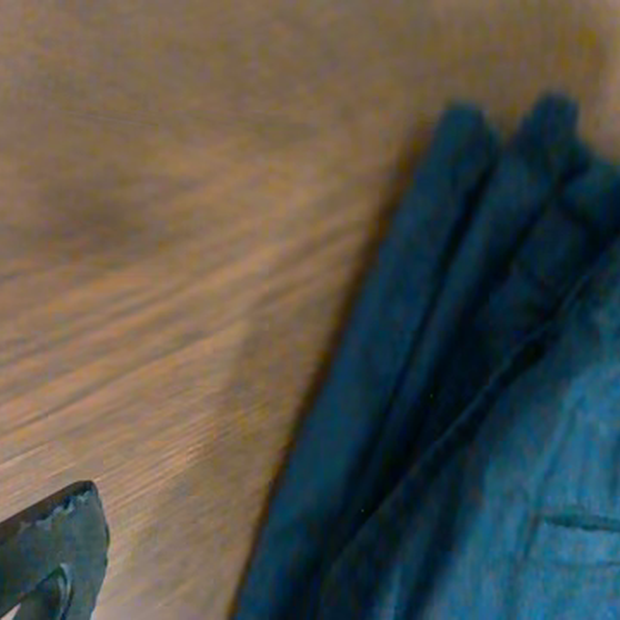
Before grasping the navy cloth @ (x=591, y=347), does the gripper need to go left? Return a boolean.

false

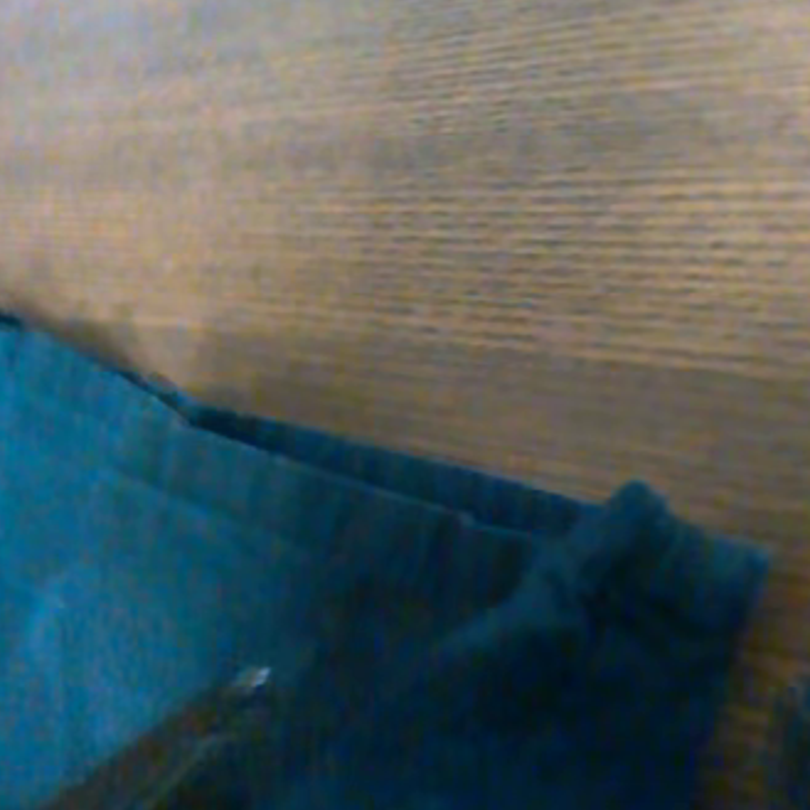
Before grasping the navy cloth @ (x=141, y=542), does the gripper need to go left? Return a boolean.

true

